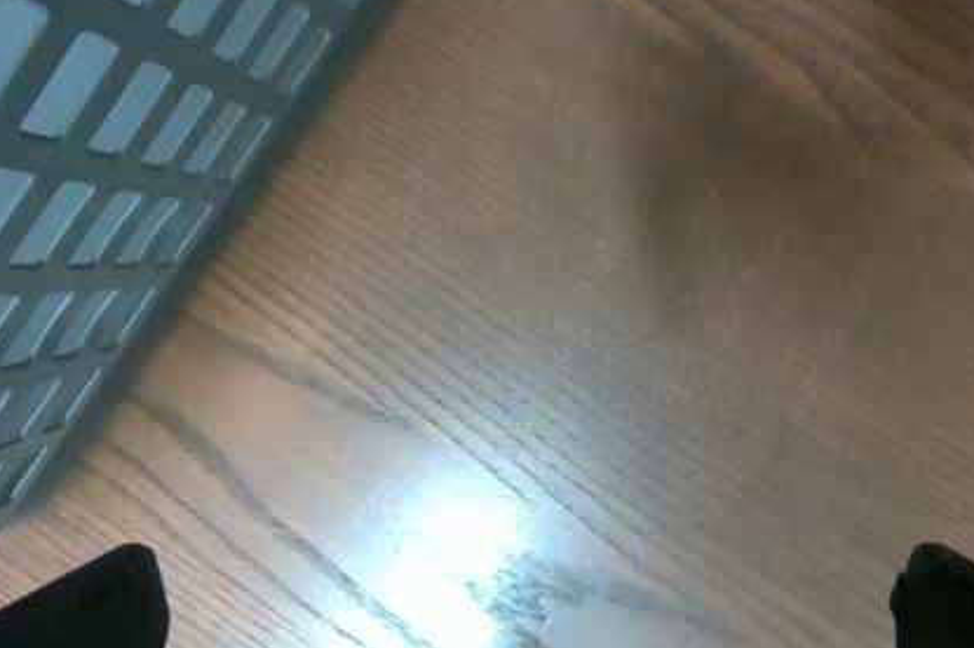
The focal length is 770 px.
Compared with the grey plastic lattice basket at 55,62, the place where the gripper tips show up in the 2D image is lower.
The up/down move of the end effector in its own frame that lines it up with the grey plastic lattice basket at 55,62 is 5.1 cm up.
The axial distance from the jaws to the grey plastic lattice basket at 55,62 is 9.9 cm.
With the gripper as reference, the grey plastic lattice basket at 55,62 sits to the left.
